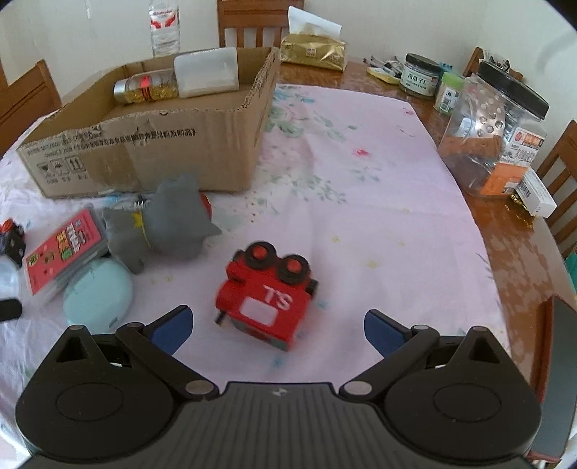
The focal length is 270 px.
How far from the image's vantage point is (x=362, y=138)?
0.28 metres

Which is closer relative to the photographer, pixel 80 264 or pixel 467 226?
pixel 80 264

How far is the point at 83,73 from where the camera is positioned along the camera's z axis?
39.88 inches

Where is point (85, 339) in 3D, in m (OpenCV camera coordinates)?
(-0.063, 0.030, 0.067)

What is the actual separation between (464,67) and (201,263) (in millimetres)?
1642

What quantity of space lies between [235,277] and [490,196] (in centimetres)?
29.1

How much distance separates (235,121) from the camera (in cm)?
16.1

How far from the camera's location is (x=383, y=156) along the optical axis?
0.866 feet

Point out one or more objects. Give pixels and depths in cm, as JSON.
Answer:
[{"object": "grey plush toy", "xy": [166, 226], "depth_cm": 15.5}, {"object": "red toy car", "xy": [265, 300], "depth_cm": 13.7}]

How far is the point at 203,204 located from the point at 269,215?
5.6 centimetres

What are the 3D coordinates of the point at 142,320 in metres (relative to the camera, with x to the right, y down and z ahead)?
(-0.088, 0.047, 0.154)

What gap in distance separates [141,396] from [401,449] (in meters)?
0.06

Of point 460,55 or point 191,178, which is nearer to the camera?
point 191,178

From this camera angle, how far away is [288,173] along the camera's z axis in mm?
237

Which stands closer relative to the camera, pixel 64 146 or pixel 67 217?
pixel 64 146

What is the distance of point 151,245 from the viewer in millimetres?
159

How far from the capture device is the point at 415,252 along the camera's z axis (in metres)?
0.19

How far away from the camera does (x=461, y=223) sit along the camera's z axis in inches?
8.38
